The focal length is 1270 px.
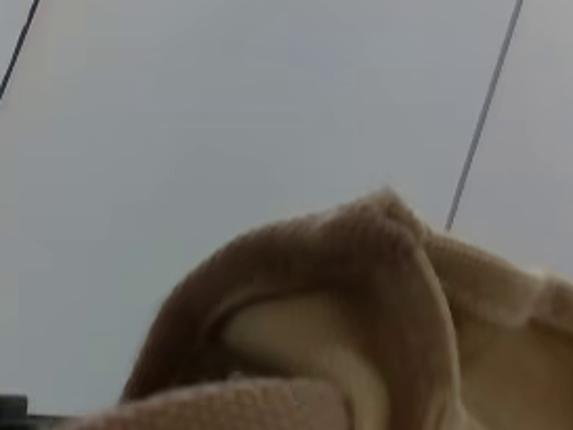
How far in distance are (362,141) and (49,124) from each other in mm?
258

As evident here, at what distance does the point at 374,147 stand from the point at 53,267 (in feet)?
0.78

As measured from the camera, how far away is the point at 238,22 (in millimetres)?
848

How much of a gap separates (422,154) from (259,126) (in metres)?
0.12

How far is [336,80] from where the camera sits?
79.2 cm

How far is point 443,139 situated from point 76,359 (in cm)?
27.0

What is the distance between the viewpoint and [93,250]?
0.83m

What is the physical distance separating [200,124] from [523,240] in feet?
0.78

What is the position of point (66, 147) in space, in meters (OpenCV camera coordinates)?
(-0.155, -0.048, 0.890)

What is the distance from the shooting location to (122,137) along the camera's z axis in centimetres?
86.2

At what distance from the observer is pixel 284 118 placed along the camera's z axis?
31.49 inches

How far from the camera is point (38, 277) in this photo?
2.800 ft

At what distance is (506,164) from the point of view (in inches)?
28.19

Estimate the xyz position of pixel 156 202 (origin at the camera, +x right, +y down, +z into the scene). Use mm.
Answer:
(-84, -9, 823)

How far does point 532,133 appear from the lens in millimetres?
717

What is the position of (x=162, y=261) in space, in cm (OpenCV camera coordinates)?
(-7.8, 2.9, 80.2)

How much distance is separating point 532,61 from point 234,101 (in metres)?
0.19

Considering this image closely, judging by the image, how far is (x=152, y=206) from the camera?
82.4 centimetres
